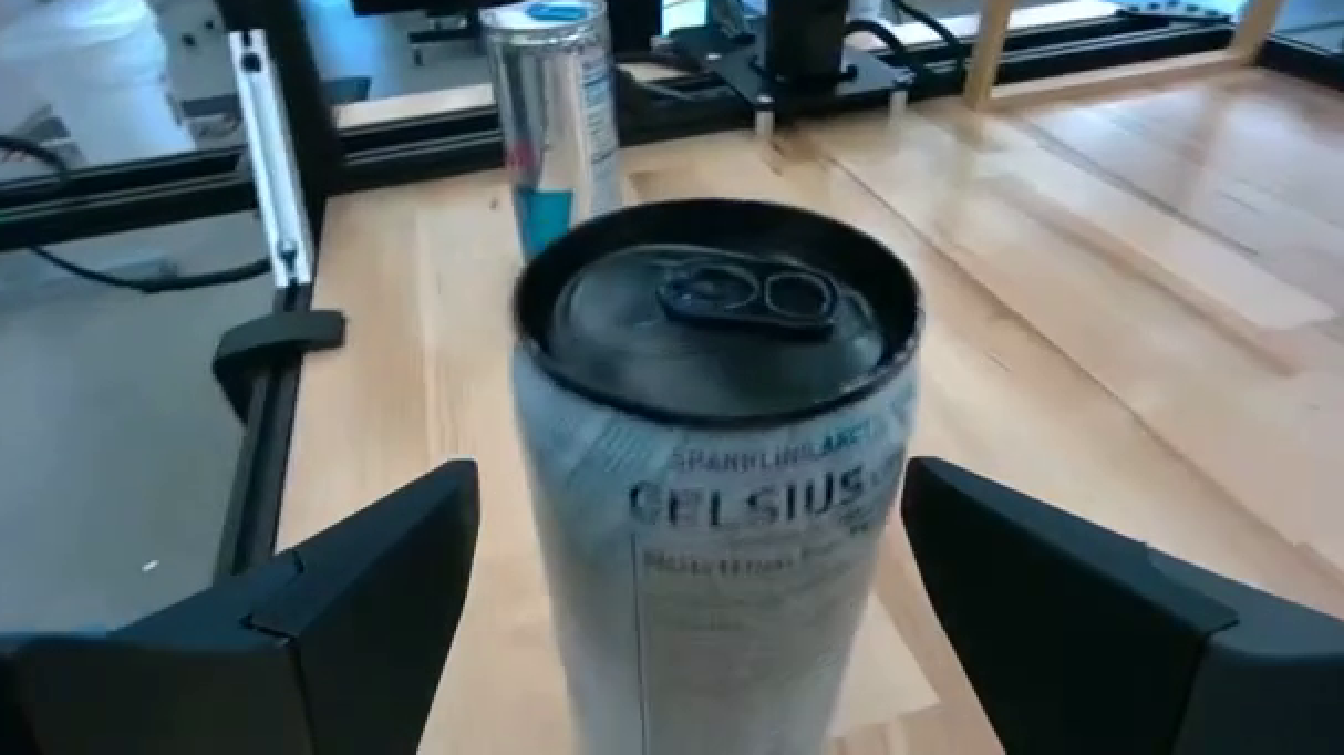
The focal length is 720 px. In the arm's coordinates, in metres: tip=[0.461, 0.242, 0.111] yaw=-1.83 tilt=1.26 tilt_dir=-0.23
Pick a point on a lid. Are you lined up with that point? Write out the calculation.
Lid: at (718, 311)
Spot straight below the gripper: (699, 483)
Error right in the picture ≈ 0.003 m
Error up in the picture ≈ 0.000 m
Picture right, in the arm's axes = (cos(yaw), sin(yaw)) = (cos(-1.83), sin(-1.83)) = (-0.256, -0.967)
Picture up, in the arm's axes = (-sin(yaw), cos(yaw)) = (0.967, -0.256)
Move = error right · picture right + error up · picture up = 0.003 · (-0.256, -0.967) + 0.000 · (0.967, -0.256) = (-0.001, -0.003) m
Target = tip + move = (0.461, 0.242) + (-0.001, -0.003) = (0.460, 0.239) m
Distance to move = √((-0.001)² + (-0.003)²) = 0.003 m
Lined up (within 0.02 m)? 0.003 < 0.02, so yes
